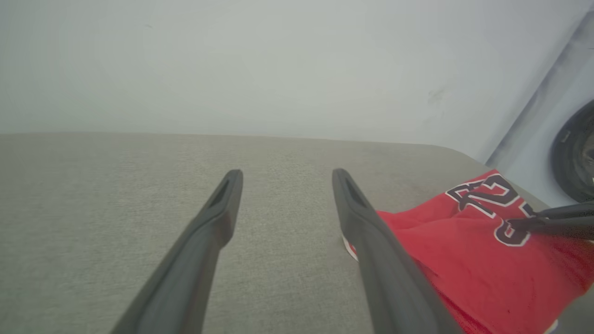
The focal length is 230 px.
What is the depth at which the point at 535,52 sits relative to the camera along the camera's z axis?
77.8 centimetres

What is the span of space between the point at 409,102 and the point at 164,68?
703mm

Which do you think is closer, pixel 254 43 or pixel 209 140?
pixel 209 140

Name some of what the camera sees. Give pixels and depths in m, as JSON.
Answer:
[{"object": "garment", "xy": [464, 260], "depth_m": 0.235}]

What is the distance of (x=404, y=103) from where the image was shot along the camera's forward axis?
0.73 meters

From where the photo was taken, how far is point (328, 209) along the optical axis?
29.3 cm

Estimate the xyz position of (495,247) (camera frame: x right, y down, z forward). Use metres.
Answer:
(0.217, 0.096, 0.238)

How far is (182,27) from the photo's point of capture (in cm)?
46.3

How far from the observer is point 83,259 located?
0.594ft

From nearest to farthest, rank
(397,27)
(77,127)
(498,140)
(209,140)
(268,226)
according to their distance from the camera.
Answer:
(268,226)
(209,140)
(77,127)
(397,27)
(498,140)

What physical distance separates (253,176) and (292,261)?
14.0cm

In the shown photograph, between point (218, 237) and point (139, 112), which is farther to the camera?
point (139, 112)

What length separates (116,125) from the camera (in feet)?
1.70

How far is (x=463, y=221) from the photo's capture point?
248 millimetres

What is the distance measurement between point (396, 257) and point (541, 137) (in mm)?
1204

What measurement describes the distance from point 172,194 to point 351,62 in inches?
21.51

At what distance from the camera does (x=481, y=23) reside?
0.66 meters

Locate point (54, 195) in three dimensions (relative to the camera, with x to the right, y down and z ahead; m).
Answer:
(-0.260, 0.039, 0.231)
